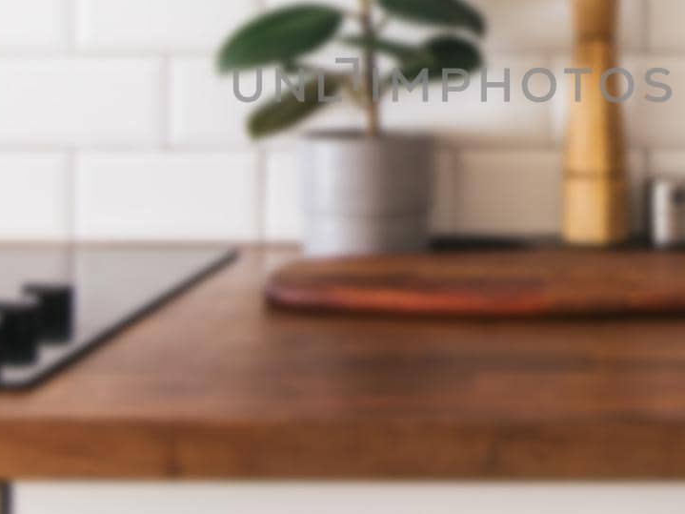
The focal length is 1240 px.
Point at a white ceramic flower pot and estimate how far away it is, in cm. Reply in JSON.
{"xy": [365, 192], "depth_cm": 115.4}
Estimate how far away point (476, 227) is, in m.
1.295
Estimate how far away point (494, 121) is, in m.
1.293
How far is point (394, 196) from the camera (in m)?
1.160
